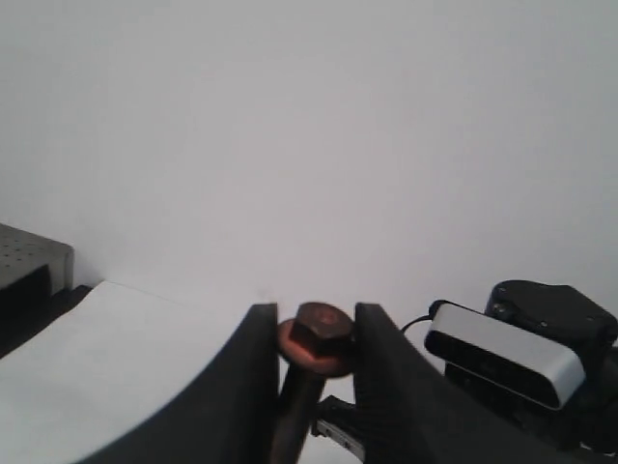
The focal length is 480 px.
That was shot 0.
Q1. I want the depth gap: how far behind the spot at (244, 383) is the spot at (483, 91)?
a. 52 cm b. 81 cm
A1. a. 52 cm

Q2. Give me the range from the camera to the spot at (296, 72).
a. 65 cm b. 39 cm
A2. a. 65 cm

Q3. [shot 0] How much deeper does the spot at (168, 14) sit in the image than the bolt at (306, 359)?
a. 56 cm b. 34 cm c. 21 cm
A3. a. 56 cm

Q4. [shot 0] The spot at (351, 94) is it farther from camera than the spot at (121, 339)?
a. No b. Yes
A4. a. No

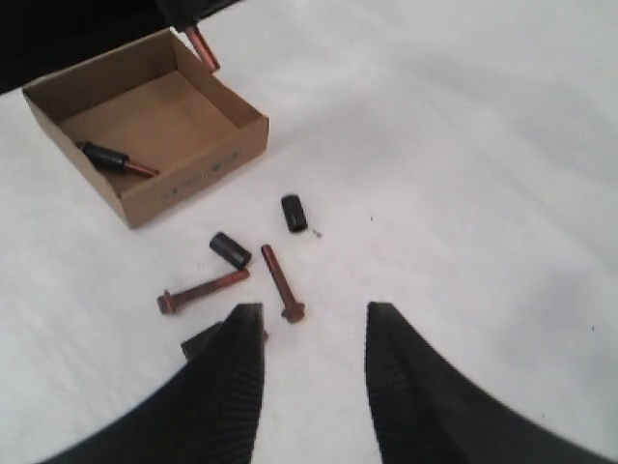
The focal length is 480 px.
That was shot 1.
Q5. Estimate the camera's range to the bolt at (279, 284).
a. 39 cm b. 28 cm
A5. a. 39 cm

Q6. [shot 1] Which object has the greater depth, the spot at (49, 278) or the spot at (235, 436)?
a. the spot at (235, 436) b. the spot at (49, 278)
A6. b. the spot at (49, 278)

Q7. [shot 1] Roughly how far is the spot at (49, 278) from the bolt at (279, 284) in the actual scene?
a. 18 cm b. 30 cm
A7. a. 18 cm

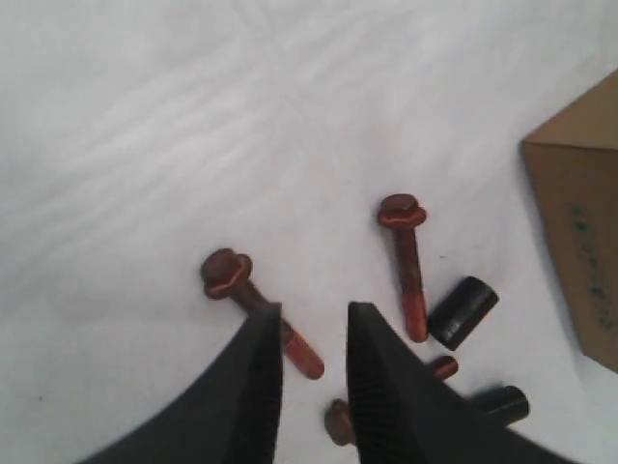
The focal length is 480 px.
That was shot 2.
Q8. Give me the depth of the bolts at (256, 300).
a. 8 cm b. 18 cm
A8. b. 18 cm

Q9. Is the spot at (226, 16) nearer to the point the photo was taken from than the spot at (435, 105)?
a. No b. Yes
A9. b. Yes

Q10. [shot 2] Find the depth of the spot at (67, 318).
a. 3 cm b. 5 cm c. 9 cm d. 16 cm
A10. d. 16 cm

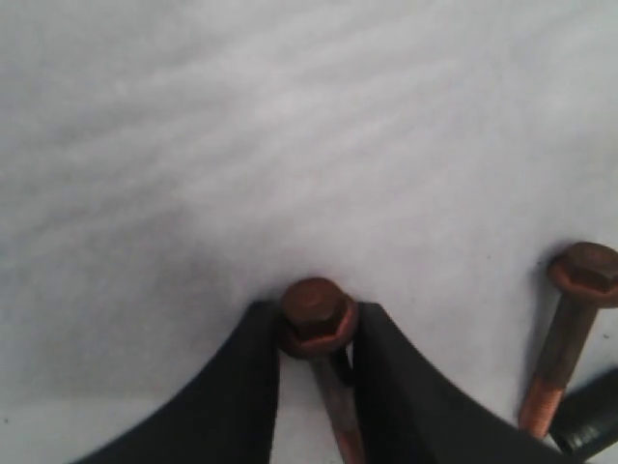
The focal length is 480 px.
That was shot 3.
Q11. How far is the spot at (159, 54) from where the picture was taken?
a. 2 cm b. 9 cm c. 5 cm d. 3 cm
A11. b. 9 cm

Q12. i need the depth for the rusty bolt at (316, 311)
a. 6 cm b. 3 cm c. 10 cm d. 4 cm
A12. c. 10 cm

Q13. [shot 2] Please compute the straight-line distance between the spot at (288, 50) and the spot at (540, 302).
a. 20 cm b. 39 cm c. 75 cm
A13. a. 20 cm

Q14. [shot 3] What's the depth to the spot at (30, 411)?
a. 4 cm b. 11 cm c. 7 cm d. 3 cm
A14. b. 11 cm

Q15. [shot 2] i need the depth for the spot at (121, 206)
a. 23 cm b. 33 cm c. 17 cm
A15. c. 17 cm

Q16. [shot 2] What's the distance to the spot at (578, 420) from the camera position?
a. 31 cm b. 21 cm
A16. a. 31 cm

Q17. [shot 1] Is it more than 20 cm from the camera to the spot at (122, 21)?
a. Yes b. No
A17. a. Yes

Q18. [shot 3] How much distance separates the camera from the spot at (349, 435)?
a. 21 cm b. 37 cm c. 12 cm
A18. c. 12 cm

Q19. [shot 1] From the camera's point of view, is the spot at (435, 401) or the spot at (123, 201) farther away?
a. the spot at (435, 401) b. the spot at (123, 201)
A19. b. the spot at (123, 201)

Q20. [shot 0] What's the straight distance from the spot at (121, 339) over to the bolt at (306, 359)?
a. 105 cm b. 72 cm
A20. b. 72 cm

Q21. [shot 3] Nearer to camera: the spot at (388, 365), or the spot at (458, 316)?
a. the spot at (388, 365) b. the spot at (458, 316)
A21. a. the spot at (388, 365)

